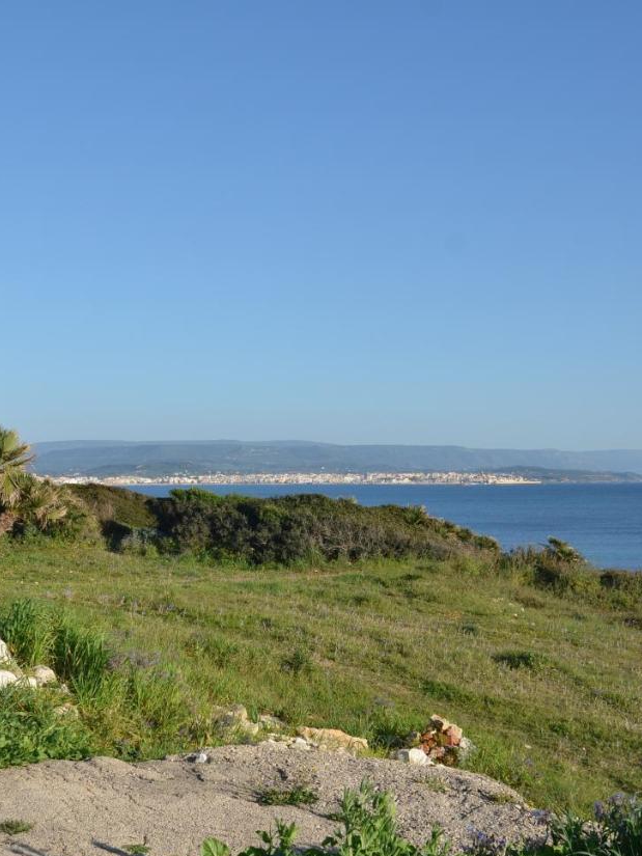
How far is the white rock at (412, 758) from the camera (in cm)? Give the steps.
Edges: (394, 757), (432, 761)
Real span ≈ 28.5 cm
Span in the image = √((432 − 394)² + (761 − 757)²) = 38 px
Focal length ≈ 1000 px
Distance from the camera = focal length × real span ÷ span in the image = 1000 × 28.5 ÷ 38 = 750.0 cm
